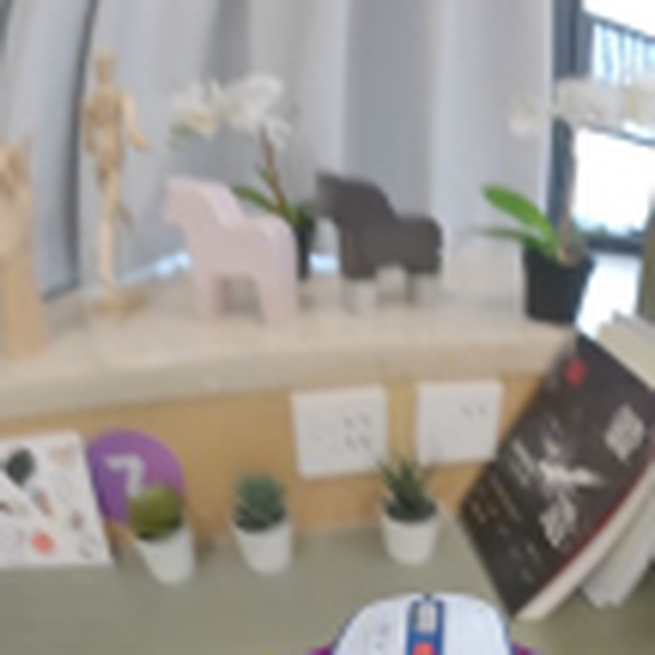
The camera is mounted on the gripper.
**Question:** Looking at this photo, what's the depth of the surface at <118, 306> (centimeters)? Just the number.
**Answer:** 61.1

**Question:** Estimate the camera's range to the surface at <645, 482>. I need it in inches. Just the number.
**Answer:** 14.1

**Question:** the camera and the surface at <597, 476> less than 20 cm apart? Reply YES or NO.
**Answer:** NO

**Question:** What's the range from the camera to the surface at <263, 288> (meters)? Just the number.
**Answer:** 0.527

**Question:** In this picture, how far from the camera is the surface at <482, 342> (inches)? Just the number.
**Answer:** 19.9

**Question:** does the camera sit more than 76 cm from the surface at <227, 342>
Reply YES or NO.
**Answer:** NO

